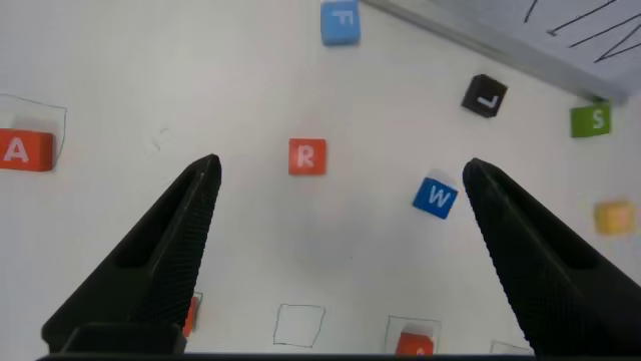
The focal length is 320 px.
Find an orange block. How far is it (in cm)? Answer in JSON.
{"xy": [25, 144], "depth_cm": 23.5}
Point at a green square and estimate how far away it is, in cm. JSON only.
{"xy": [591, 116], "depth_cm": 31.1}
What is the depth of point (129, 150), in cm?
26.1
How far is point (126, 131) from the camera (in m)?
0.26
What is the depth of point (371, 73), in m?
0.29
